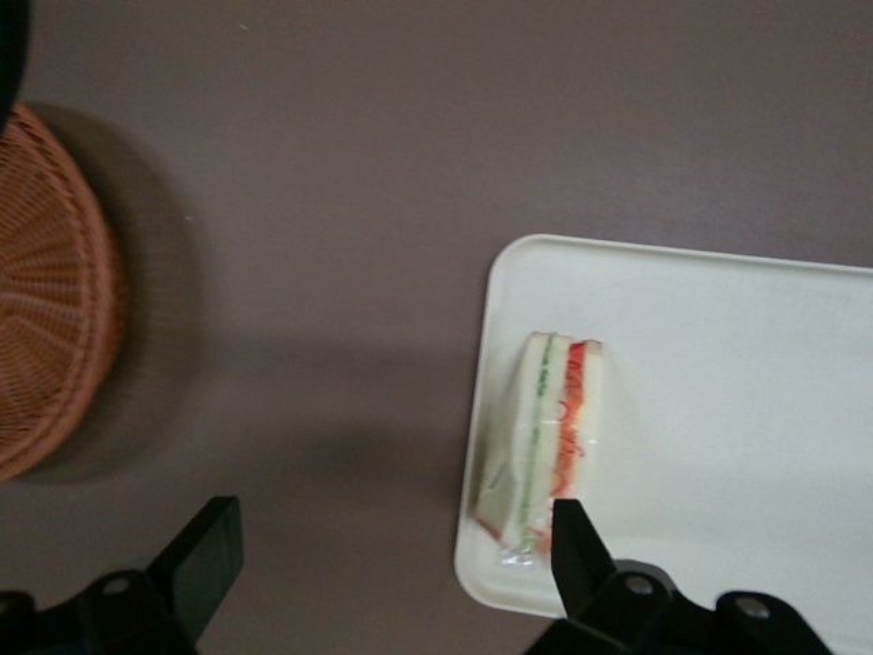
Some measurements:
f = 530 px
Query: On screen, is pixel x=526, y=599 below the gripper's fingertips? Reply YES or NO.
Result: YES
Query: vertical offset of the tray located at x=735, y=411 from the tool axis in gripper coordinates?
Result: down: 3.0 centimetres
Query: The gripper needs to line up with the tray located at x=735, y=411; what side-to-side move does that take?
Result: right: 21.0 centimetres
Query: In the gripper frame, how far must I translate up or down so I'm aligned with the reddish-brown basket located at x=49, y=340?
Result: up: 0.9 centimetres
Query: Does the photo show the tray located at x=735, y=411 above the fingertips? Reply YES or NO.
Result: YES
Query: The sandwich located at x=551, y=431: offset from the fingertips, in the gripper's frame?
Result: right: 8.0 centimetres; down: 3.1 centimetres; forward: 14.9 centimetres
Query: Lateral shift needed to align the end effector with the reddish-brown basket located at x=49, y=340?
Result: left: 28.0 centimetres
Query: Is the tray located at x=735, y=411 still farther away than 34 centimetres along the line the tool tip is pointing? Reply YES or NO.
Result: NO
